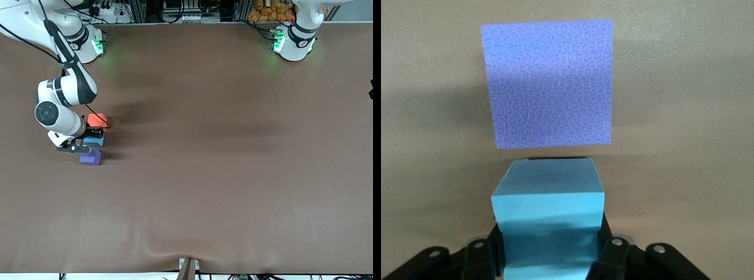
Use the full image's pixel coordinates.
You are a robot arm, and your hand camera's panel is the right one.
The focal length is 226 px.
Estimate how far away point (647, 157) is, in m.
0.18
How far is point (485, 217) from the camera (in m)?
0.20
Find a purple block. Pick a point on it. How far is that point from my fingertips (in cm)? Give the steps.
Where the fingertips would meet: at (554, 223), depth ≈ 16.4 cm
Purple block: at (550, 85), depth ≈ 16.5 cm
Ahead = object depth - fingertip depth = 16.5 - 16.4 = 0.1 cm
Right of the fingertips ≈ -0.3 cm
Down from the fingertips ≈ -10.0 cm
Straight-line distance = sqrt(ahead^2 + right^2 + down^2) = sqrt(0.1^2 + (-0.3)^2 + (-10.0)^2) = 10.0 cm
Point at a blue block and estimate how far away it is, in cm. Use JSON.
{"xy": [549, 219], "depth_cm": 12.8}
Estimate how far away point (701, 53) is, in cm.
16.1
